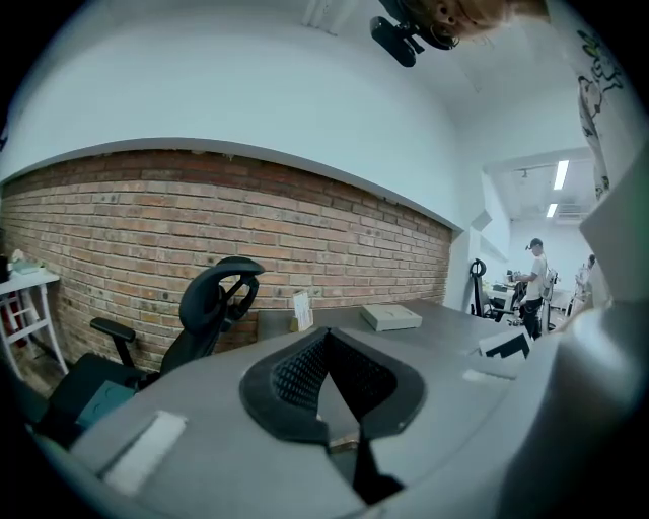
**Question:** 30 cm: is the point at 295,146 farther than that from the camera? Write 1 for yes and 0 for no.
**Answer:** 1

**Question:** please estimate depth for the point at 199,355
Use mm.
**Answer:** 168 mm

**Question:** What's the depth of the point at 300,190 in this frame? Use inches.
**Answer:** 27 in

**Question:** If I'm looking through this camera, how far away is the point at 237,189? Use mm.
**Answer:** 580 mm

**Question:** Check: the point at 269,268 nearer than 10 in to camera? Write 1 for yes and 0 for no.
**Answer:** 0

